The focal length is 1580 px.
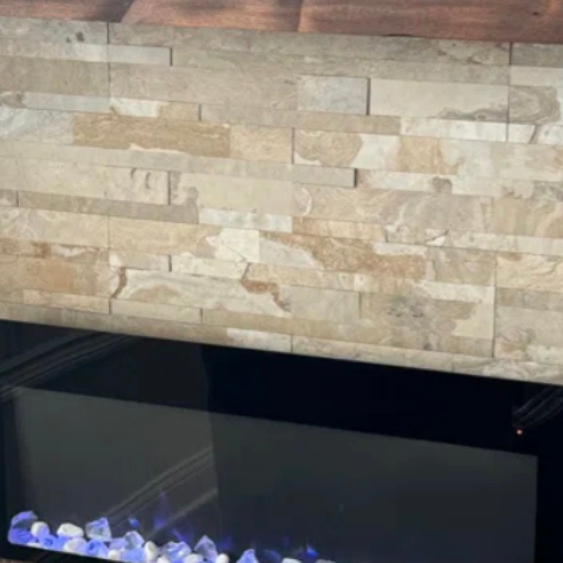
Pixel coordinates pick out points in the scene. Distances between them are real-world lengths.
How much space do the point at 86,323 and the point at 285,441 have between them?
419 mm

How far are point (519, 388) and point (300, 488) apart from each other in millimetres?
406

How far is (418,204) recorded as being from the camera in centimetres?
244

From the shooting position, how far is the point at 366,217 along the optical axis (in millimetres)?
2472

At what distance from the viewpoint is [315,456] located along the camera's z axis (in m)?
2.54

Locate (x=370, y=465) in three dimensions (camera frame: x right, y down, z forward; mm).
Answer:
(141, 293, 2502)

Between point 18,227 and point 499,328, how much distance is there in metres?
0.86

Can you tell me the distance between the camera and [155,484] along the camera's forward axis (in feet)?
8.74

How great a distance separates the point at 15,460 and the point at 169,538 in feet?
1.04

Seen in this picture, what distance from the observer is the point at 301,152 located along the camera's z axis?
249 cm

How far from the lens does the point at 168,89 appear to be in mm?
2555

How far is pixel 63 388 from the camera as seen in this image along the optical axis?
2.70 m

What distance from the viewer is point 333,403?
2.51 metres

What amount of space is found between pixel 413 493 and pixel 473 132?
575 millimetres

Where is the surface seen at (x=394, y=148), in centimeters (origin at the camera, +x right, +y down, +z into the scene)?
(17, -20, 243)

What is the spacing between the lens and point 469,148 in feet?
7.83

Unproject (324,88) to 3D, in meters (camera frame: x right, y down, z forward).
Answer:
(0.07, -0.30, 2.45)

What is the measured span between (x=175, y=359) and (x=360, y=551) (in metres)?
0.44
